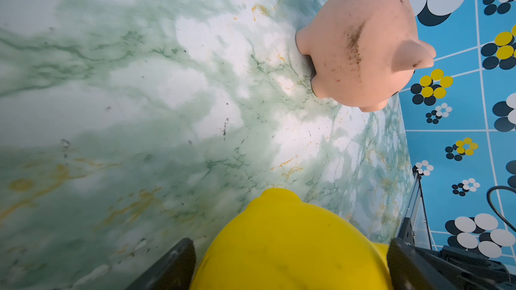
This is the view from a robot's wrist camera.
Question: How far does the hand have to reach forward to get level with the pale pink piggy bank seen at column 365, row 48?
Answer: About 0.123 m along the axis.

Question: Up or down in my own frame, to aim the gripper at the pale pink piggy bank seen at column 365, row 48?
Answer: For pointing at the pale pink piggy bank seen at column 365, row 48, the required vertical shift in the gripper frame is up.

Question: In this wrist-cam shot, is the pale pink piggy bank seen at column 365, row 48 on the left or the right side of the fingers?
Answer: It's right for the pale pink piggy bank seen at column 365, row 48.

